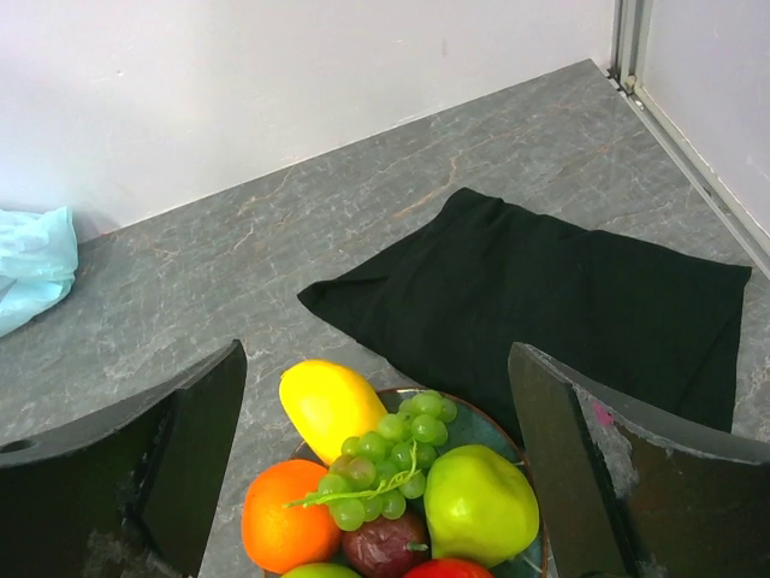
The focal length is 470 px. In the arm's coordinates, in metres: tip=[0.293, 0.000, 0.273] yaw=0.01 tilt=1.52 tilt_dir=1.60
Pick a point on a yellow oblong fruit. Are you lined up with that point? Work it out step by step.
Yellow oblong fruit: pixel (330, 402)
Going straight down, the gripper lands at: (473, 491)
Gap right in the picture ≈ -0.099 m
Gap up in the picture ≈ 0.073 m
Picture right, in the arm's axes = (cos(yaw), sin(yaw)) = (cos(0.01), sin(0.01)) = (1.000, 0.010)
Picture up, in the arm's axes = (-sin(yaw), cos(yaw)) = (-0.010, 1.000)
Move = gap right · picture right + gap up · picture up = -0.099 · (1.000, 0.010) + 0.073 · (-0.010, 1.000) = (-0.100, 0.072) m
New position = tip + move = (0.293, 0.000) + (-0.100, 0.072) = (0.193, 0.072) m
Length of the move = √((-0.100)² + 0.072²) = 0.123 m
Lined up (within 0.02 m)? 0.123 ≥ 0.02, so no
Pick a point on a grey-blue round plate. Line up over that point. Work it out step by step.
Grey-blue round plate: pixel (474, 426)
Going straight down, the gripper lands at: (473, 491)
Gap right in the picture ≈ -0.001 m
Gap up in the picture ≈ 0.062 m
Picture right, in the arm's axes = (cos(yaw), sin(yaw)) = (cos(0.01), sin(0.01)) = (1.000, 0.010)
Picture up, in the arm's axes = (-sin(yaw), cos(yaw)) = (-0.010, 1.000)
Move = gap right · picture right + gap up · picture up = -0.001 · (1.000, 0.010) + 0.062 · (-0.010, 1.000) = (-0.002, 0.062) m
New position = tip + move = (0.293, 0.000) + (-0.002, 0.062) = (0.291, 0.062) m
Length of the move = √((-0.002)² + 0.062²) = 0.062 m
Lined up already (within 0.02 m)? 0.062 ≥ 0.02, so no
